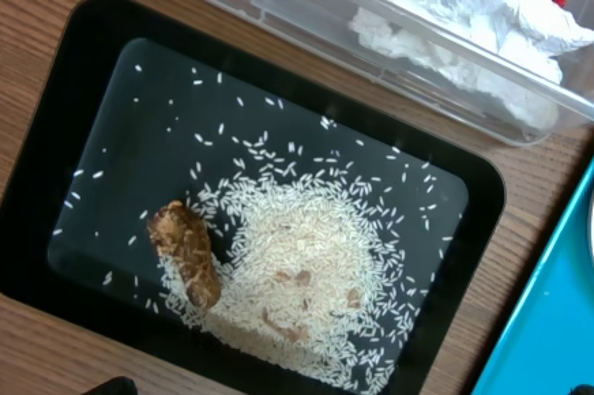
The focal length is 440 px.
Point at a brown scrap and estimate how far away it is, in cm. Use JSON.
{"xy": [176, 225], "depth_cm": 26.9}
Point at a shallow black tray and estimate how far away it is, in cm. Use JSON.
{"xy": [63, 147], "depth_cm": 27.3}
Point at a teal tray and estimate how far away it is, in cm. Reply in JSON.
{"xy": [568, 345], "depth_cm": 30.9}
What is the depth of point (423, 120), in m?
0.293
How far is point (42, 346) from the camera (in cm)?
30.1
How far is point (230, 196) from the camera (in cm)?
29.0
